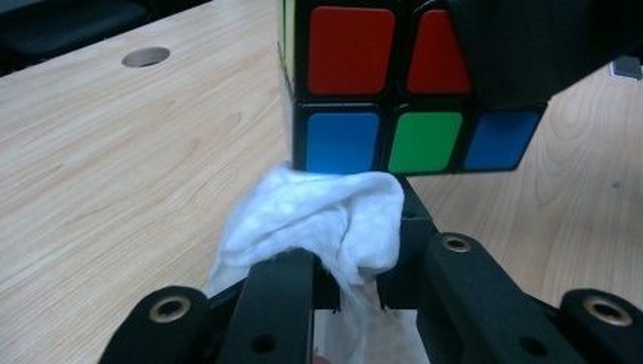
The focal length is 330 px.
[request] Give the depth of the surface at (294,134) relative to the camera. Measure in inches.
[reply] approximately 2.6 inches
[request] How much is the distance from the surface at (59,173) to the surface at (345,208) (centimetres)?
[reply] approximately 23.8 centimetres
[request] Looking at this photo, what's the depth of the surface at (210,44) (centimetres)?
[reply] approximately 36.9 centimetres
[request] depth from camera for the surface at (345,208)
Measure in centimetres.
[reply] approximately 7.7 centimetres
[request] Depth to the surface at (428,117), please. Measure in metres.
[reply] approximately 0.067 metres
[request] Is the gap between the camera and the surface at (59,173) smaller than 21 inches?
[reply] yes
